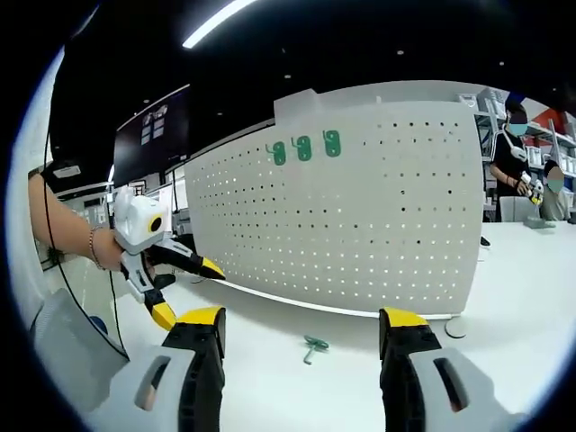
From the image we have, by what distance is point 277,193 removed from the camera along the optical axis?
35.7 cm

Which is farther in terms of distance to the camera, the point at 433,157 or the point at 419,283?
the point at 419,283

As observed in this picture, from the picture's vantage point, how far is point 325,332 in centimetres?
29.5

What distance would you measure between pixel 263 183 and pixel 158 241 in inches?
8.83

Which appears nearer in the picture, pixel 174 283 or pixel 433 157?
pixel 433 157

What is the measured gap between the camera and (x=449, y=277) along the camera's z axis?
0.234m

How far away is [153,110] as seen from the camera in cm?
57.9

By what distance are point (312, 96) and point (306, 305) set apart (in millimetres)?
3038

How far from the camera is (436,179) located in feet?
0.731

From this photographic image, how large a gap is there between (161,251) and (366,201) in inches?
13.00

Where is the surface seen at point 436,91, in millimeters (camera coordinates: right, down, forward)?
(1983, -1871, 1705)

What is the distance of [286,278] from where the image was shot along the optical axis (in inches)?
15.37

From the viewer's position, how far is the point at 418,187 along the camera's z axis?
24.0 centimetres

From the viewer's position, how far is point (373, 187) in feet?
0.895

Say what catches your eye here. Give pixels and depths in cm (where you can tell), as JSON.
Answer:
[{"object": "pegboard", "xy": [377, 226], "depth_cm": 28.2}, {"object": "loose hook", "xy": [315, 346], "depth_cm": 25.7}, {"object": "person", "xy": [513, 152]}]

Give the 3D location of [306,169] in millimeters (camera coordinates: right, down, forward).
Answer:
(12, -88, 319)

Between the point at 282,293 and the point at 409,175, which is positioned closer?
the point at 409,175

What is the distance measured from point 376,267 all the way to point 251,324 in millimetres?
262
